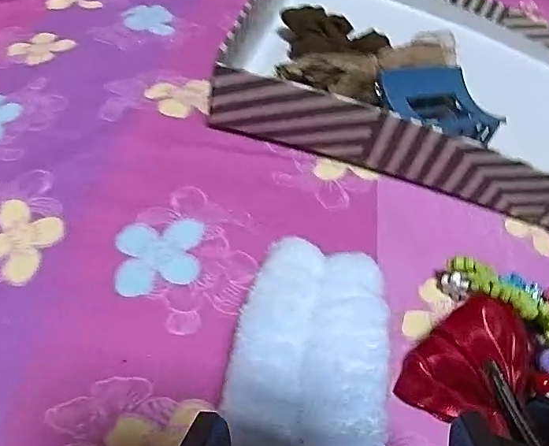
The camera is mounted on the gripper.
**Which is farther out, the spot at pixel (428,90) or the spot at pixel (537,68)?**
the spot at pixel (537,68)

**Which is farther out, the spot at pixel (19,33) or the spot at pixel (491,310)?**
the spot at pixel (19,33)

**Which is farther out, the spot at pixel (271,322) or the spot at pixel (534,150)?**
the spot at pixel (534,150)

**I want to know how far the spot at pixel (490,172) is from the camera. Report lengths in centimeters.**
21.8 centimeters

